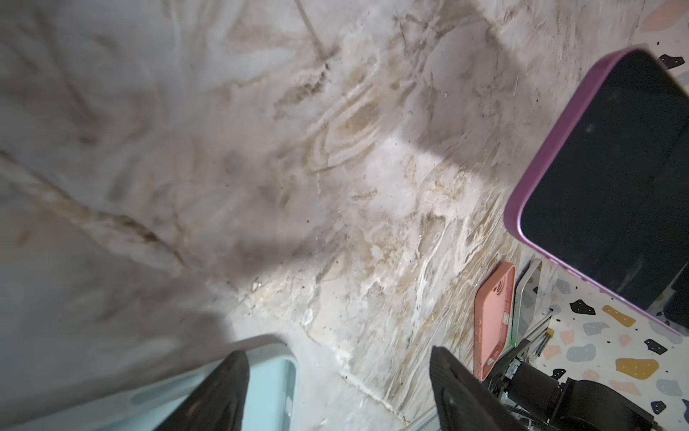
**Question:** on the wrist cam picture how far up or down is the light blue case at (268,392) from where the fingers aim
(in centimeters)
**Answer:** down: 3.7 cm

**Question:** Where does the pink case at (493,320) sit laterally compared with the fingertips (centimeters)?
**Answer:** right: 20.2 cm

**Question:** Left or right of the gripper: the light blue case at (268,392)?
**Answer:** left

**Question:** Looking at this photo, what's the depth of the light blue case at (268,392) (centimeters)?
**Answer:** around 12.2 cm

